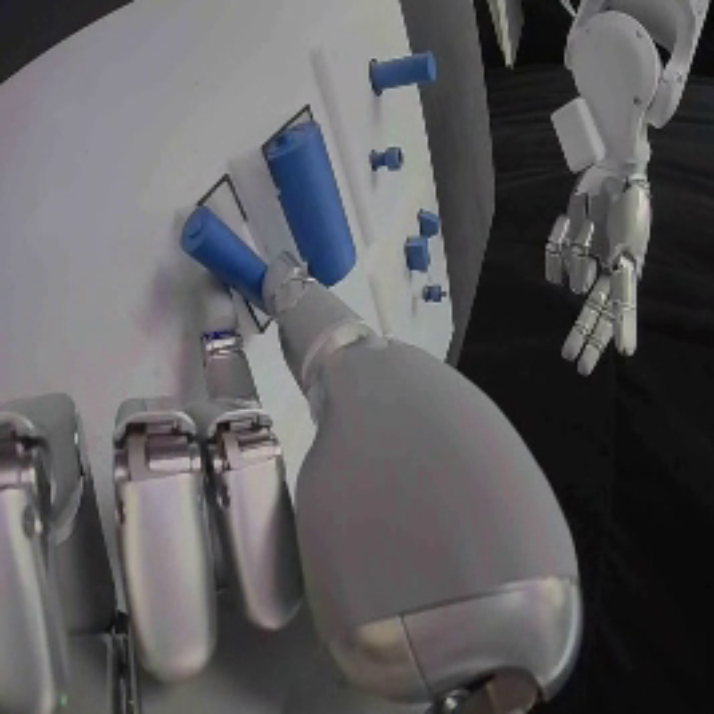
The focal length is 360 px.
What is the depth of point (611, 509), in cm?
58.3
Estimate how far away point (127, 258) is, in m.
0.12
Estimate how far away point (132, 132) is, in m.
0.11
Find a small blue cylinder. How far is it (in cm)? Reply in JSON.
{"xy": [300, 164], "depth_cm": 14.2}
